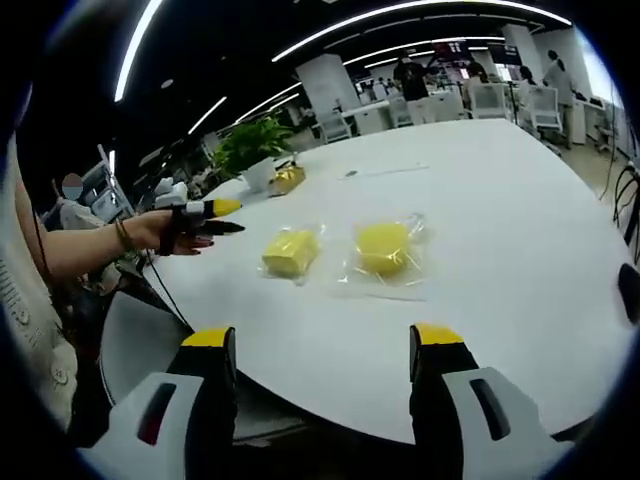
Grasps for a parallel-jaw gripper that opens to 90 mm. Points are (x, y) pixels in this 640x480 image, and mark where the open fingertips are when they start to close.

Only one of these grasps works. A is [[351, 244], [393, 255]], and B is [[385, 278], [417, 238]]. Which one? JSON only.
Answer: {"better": "B", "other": "finger_hits_object"}

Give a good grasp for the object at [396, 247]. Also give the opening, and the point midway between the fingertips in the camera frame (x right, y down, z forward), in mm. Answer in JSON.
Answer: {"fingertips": [[358, 260], [414, 243]], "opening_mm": 90, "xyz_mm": [97, 23, 307]}

